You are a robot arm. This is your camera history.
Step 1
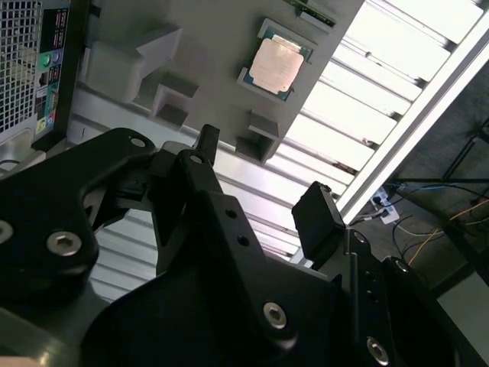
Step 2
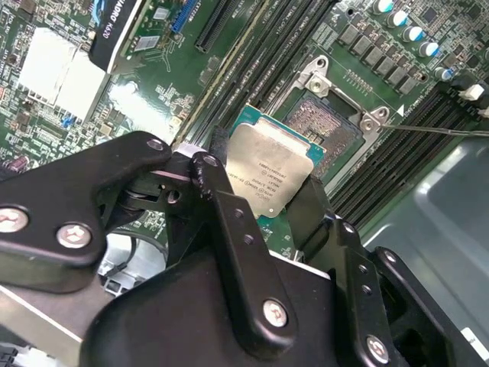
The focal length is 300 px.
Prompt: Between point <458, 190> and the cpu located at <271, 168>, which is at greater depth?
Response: Point <458, 190>

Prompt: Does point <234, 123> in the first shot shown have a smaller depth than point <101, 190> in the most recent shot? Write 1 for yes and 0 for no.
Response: 0

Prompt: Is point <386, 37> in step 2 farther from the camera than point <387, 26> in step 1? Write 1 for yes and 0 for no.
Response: 0

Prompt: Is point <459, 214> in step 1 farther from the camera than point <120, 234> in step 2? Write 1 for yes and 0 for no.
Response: 1

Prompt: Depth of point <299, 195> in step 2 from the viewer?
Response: 148 mm

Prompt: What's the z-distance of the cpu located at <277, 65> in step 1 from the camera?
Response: 288 mm

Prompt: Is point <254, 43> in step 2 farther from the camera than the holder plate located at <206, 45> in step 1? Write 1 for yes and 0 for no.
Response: 0

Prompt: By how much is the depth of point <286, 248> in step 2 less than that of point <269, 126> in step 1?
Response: 58 mm

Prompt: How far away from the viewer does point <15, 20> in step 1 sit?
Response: 216 mm

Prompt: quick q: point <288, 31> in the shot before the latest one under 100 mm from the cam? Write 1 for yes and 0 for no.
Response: 0

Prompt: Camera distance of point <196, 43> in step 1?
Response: 295 mm

